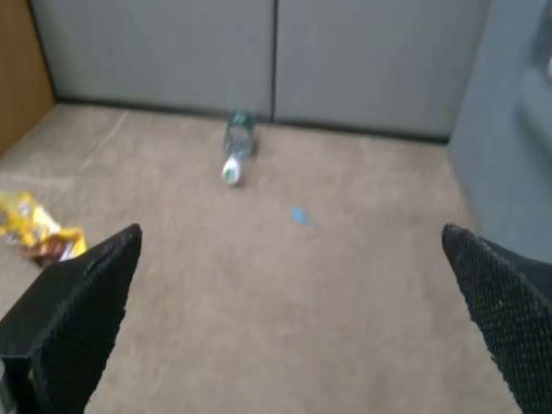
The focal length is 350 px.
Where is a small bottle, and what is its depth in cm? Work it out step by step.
Position in the image: (238, 147)
Endpoints: (224, 147), (253, 150)
Span in the image = sqrt((253 - 224)**2 + (150 - 147)**2) = 29 px
Physical span ~ 6.6 cm
Distance = focal length * physical span / span in the image = 350 * 6.6 / 29 = 79.7 cm
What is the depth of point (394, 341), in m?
0.465
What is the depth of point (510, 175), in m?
0.513
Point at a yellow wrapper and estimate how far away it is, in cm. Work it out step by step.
Position in the image: (35, 228)
Endpoints: (21, 248), (47, 211)
Span in the image = sqrt((47 - 21)**2 + (248 - 211)**2) = 45 px
Physical span ~ 7.3 cm
Distance = focal length * physical span / span in the image = 350 * 7.3 / 45 = 56.8 cm
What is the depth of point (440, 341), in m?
0.467
